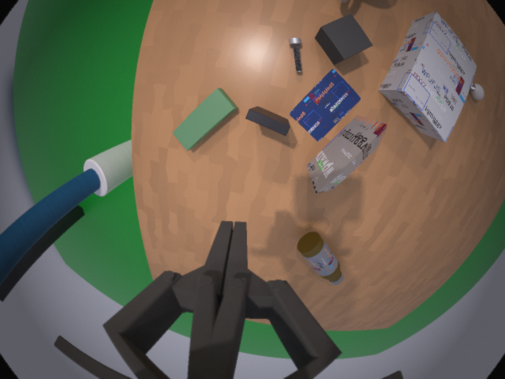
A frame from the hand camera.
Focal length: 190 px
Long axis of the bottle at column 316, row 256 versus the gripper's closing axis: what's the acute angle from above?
49°
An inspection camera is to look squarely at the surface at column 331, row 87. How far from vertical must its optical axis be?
0°
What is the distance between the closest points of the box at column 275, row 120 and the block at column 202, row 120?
0.02 metres
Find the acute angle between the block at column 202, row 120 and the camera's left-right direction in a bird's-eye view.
38°
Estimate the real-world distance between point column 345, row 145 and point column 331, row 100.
0.07 metres
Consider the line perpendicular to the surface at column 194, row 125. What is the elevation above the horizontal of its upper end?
90°
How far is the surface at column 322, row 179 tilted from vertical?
0°
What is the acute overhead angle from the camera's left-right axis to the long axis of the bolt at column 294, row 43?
83°
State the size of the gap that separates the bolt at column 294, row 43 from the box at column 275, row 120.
0.06 metres
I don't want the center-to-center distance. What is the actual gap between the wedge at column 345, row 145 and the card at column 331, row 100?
0.01 metres
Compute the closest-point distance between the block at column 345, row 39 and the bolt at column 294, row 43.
0.02 metres
